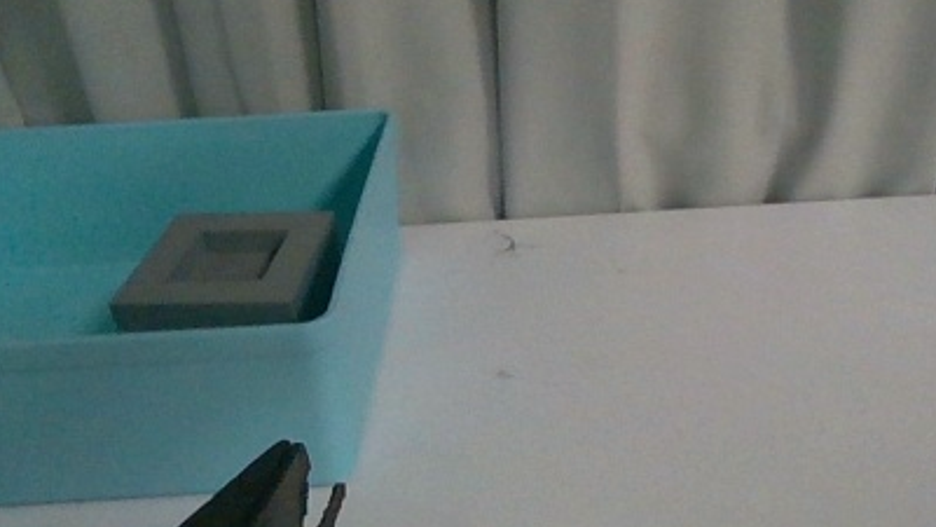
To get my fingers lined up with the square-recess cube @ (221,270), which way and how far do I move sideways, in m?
left 0.190 m

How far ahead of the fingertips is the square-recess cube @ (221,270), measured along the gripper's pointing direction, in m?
0.332 m

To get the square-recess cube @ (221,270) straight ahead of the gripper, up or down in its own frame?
down

